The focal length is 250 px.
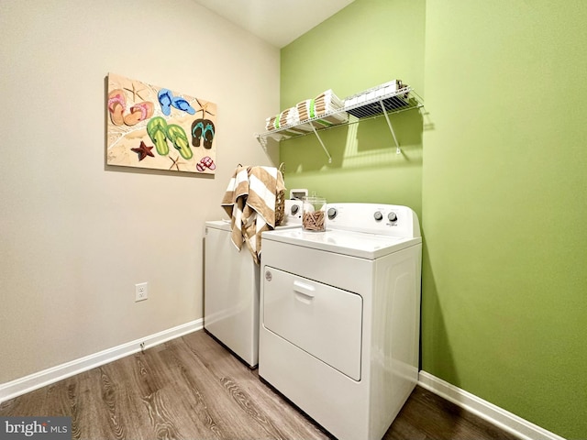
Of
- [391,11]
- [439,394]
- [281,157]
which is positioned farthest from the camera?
[281,157]

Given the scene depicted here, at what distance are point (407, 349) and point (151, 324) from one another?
1.67 m

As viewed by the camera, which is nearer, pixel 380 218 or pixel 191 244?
pixel 380 218

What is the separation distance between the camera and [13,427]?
43.8 inches

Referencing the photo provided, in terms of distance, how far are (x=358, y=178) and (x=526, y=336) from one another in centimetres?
125

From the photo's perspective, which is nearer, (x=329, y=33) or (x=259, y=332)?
(x=259, y=332)

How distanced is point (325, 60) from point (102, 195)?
193 cm

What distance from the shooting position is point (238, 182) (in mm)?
1539

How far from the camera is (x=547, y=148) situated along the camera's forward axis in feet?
3.32

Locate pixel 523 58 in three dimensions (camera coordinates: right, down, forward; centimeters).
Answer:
(97, -69, 106)

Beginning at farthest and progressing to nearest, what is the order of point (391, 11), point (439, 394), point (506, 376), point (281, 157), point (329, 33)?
1. point (281, 157)
2. point (329, 33)
3. point (391, 11)
4. point (439, 394)
5. point (506, 376)

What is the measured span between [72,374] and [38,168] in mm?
1189

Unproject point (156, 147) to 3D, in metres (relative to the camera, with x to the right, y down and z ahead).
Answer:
(-0.94, -0.50, 1.71)

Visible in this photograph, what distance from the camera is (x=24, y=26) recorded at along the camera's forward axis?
1.28m

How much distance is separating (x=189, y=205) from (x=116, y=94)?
32.2 inches

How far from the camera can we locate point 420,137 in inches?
60.1

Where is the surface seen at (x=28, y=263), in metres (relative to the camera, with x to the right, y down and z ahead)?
(-1.41, 0.23, 1.33)

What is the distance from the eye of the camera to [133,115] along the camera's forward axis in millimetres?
1597

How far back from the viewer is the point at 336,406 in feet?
3.44

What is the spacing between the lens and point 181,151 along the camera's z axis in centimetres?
183

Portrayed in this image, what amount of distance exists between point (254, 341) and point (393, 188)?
132 cm

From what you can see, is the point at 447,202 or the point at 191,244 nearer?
the point at 447,202

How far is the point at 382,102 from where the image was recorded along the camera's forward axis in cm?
147
